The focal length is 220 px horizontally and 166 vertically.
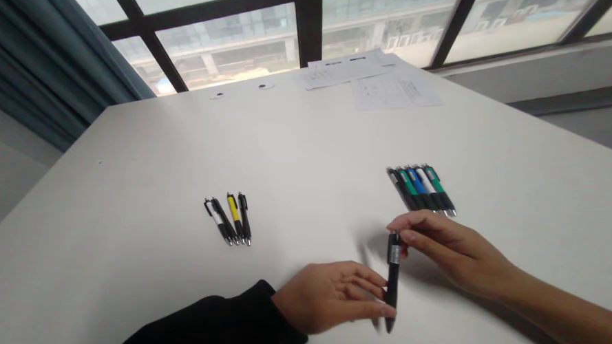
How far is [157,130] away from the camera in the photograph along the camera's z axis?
2.218 feet

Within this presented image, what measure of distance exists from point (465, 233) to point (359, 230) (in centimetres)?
13.5

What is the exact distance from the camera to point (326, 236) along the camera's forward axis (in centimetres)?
33.6

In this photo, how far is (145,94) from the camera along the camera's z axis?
106.4 cm

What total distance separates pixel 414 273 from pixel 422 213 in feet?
0.389

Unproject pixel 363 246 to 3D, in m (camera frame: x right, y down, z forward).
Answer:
(0.082, 0.148, 0.325)

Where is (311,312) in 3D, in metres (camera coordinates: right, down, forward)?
(0.005, 0.185, 0.203)

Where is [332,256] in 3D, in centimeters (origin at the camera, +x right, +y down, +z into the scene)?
(3.8, 16.4, 31.3)

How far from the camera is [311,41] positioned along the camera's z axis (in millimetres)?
1245

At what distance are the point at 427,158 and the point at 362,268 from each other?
394mm

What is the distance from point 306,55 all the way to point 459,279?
1454mm

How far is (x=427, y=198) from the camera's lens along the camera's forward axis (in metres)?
0.389

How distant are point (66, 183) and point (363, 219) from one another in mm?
684

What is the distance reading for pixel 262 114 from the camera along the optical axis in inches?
27.69

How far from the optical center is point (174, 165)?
20.15 inches

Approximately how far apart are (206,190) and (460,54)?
2189 millimetres

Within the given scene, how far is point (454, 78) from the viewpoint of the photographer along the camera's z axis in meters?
1.547

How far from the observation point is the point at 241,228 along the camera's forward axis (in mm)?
347
